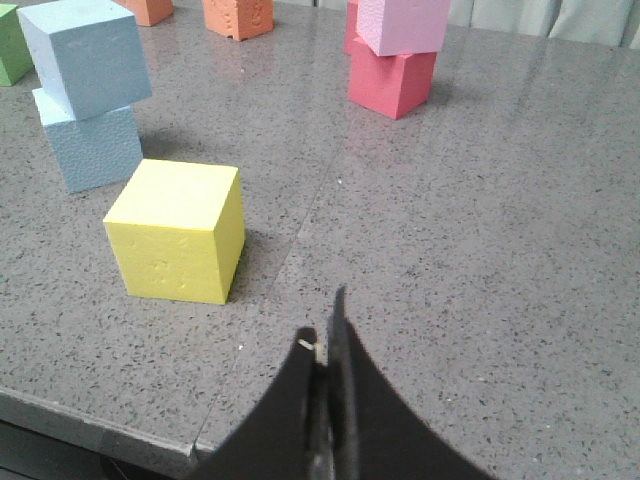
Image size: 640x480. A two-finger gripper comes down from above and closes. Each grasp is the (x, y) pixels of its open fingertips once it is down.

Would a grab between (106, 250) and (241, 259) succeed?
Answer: Yes

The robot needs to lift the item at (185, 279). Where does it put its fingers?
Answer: [[107, 243], [250, 205]]

